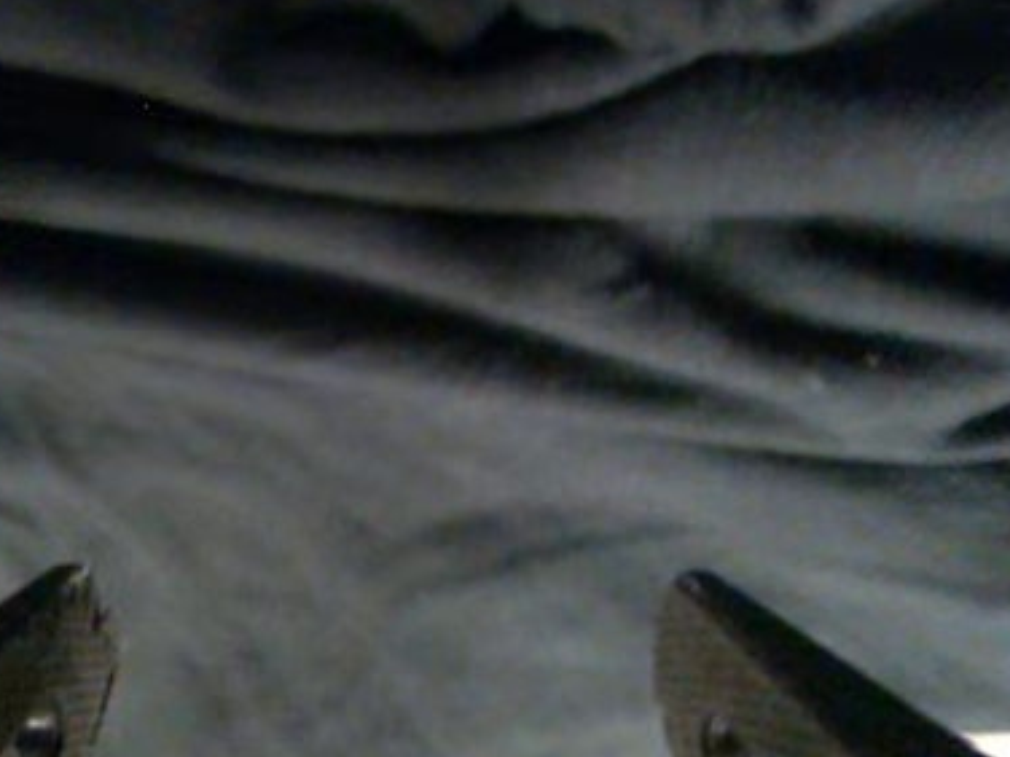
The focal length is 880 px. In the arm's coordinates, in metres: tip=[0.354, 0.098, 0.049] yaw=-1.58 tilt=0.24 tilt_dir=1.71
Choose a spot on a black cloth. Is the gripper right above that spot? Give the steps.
Black cloth: pixel (404, 226)
Where the gripper would land: (465, 356)
Offset right in the picture ≈ -0.011 m
Offset up in the picture ≈ 0.022 m
Picture right, in the arm's axes = (cos(yaw), sin(yaw)) = (cos(-1.58), sin(-1.58)) = (-0.009, -1.000)
Picture up, in the arm's axes = (-sin(yaw), cos(yaw)) = (1.000, -0.009)
Move = offset right × picture right + offset up × picture up = -0.011 × (-0.009, -1.000) + 0.022 × (1.000, -0.009) = (0.022, 0.011) m
Target = tip + move = (0.354, 0.098) + (0.022, 0.011) = (0.376, 0.109) m
Length of the move = √(0.022² + 0.011²) = 0.025 m
Lined up (within 0.02 m)? 0.025 ≥ 0.02, so no
